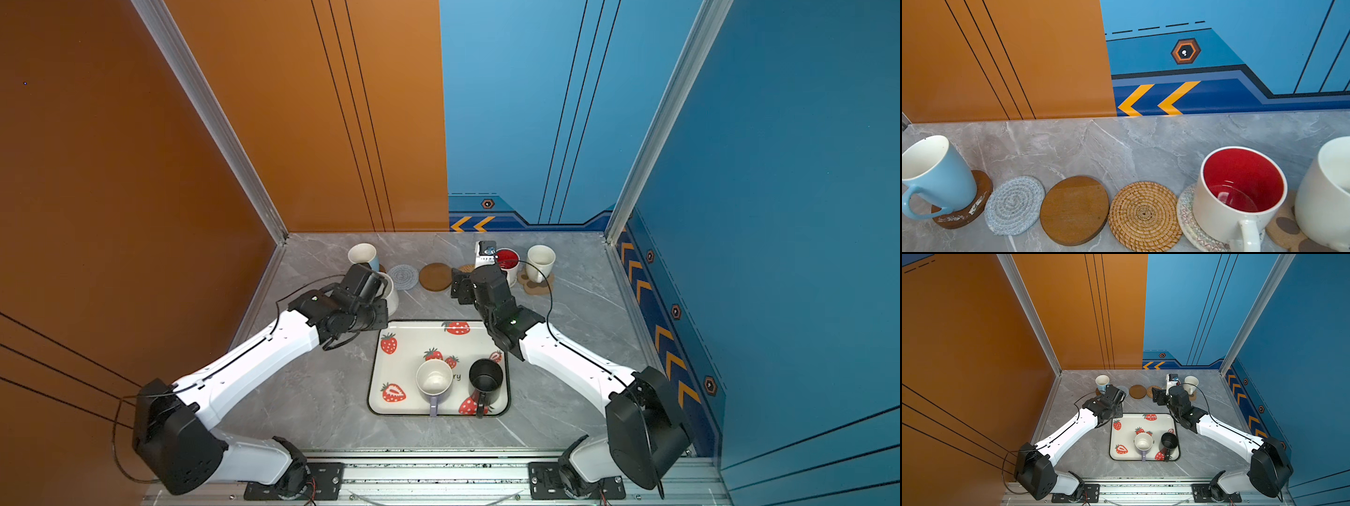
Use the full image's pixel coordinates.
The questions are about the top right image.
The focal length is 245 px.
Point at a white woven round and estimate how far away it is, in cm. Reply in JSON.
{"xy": [1190, 224], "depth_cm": 32.5}
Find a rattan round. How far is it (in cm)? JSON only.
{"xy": [1145, 217], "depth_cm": 35.1}
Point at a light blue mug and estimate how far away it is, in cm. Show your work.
Position in the image: (937, 172)
Opposite edges: (923, 139), (942, 214)
Size in the image = √((942 - 923)² + (214 - 139)²) = 77 px
True size ≈ 11.7 cm
Depth = focal length · true size / size in the image = 245 · 11.7 / 77 = 37.2 cm
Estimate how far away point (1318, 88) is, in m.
0.42
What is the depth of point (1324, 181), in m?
0.23
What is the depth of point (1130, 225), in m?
0.35
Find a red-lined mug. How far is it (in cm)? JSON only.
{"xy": [1241, 196], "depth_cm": 32.8}
